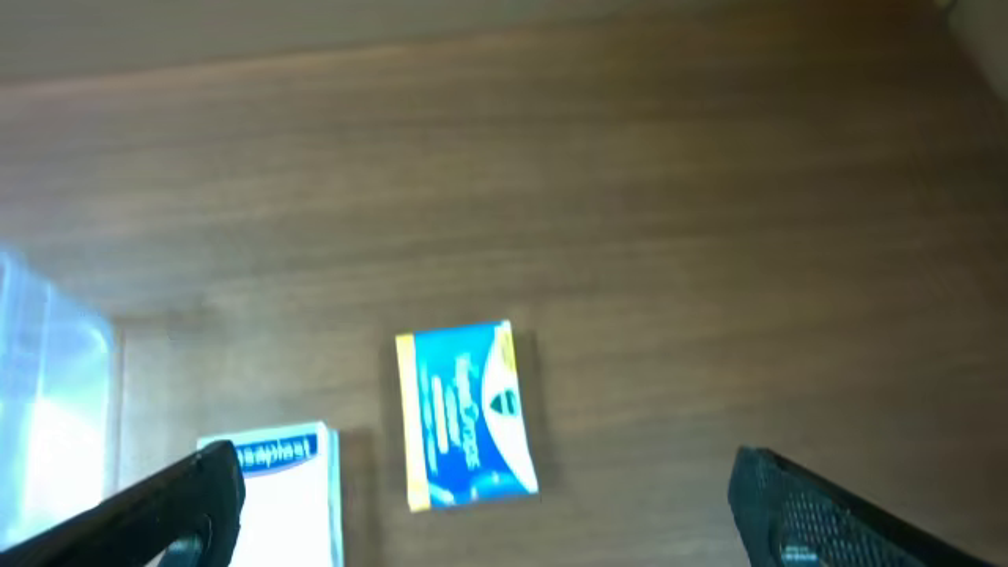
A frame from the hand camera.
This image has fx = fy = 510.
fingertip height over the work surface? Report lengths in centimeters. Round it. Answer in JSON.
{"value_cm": 27}

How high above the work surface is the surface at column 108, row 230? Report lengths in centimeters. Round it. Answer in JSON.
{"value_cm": 0}

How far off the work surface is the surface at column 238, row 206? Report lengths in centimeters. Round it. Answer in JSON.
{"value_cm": 0}

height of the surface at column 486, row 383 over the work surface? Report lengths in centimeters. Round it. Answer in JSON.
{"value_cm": 3}

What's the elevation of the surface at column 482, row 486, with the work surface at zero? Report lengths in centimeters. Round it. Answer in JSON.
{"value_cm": 3}

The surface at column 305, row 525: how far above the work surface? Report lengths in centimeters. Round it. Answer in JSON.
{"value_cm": 4}

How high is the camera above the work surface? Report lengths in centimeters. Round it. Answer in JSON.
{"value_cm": 37}

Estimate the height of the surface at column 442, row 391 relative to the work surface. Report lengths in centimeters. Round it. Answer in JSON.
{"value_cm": 3}

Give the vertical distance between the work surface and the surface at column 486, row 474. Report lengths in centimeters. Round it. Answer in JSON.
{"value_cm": 3}

